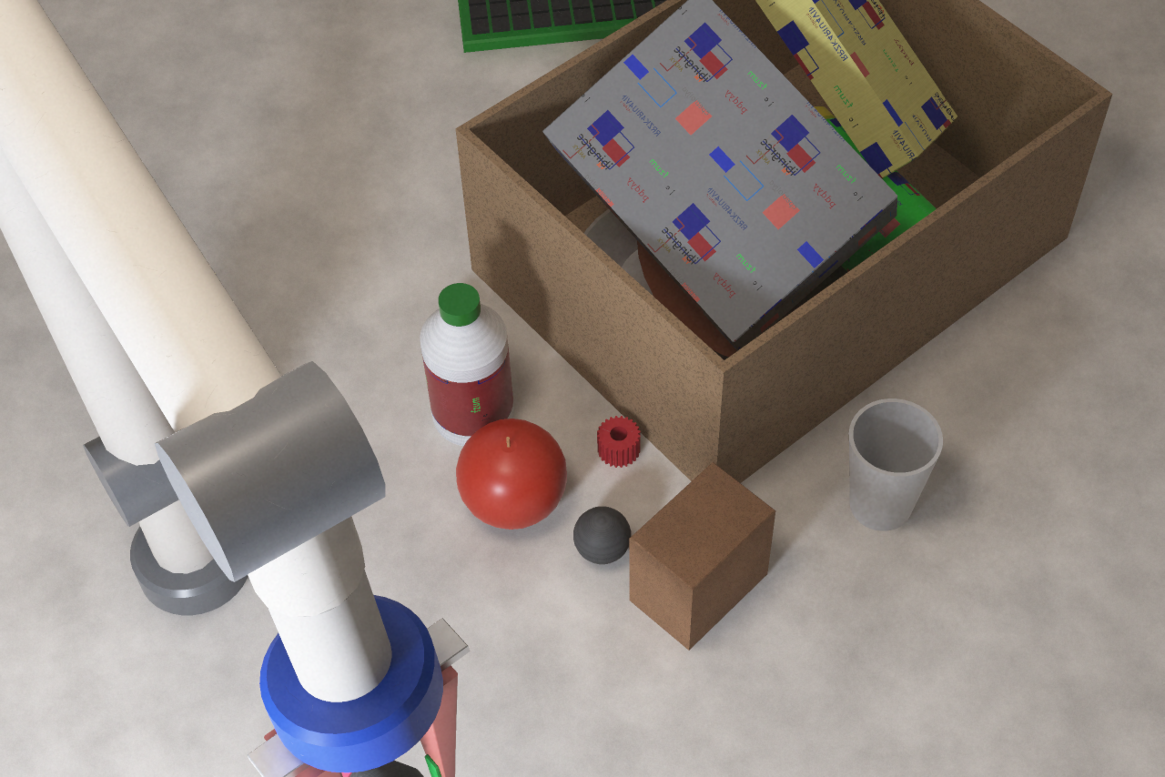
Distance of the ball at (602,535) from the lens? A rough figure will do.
1.3 m
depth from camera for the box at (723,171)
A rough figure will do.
1.3 m
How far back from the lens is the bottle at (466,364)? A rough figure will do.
1.3 m
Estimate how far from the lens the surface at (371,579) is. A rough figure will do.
1.3 m
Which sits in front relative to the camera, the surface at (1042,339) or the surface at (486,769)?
the surface at (486,769)
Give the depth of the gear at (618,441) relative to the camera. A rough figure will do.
1.3 m
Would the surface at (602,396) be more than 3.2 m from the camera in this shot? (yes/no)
no
